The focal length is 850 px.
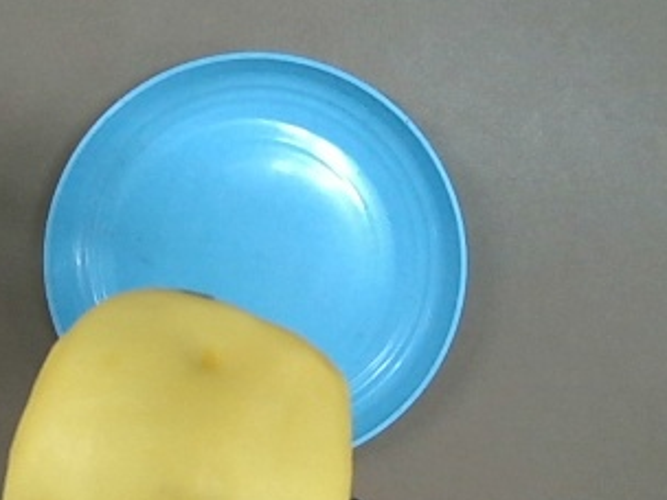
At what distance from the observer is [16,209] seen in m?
0.39

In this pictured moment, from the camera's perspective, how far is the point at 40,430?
0.12m

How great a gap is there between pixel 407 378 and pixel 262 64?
155mm

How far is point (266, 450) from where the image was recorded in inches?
4.90

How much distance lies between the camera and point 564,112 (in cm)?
39.5

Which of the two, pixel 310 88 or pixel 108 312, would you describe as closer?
pixel 108 312

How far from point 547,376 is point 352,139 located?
143mm

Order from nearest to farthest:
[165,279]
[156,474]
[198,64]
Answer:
[156,474] < [198,64] < [165,279]

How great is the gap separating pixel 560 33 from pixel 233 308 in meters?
0.29

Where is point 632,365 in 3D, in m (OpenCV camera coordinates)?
(0.137, 0.053, 0.409)

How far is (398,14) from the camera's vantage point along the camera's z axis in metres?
0.39

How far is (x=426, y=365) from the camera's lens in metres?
0.39

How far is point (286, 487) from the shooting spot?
12.4 cm

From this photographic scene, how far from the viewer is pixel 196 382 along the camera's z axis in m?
0.13

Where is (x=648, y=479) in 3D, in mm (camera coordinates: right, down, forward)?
(146, 107, 416)

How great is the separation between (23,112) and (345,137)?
0.494 ft

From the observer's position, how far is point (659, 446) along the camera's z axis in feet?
1.36

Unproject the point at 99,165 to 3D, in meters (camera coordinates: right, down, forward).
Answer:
(-0.106, -0.038, 0.377)

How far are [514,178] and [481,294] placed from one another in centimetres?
5.5

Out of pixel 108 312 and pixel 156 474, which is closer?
pixel 156 474

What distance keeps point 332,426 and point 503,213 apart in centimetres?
27.6

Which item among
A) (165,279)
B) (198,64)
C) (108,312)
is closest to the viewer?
(108,312)

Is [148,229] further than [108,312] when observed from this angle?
Yes
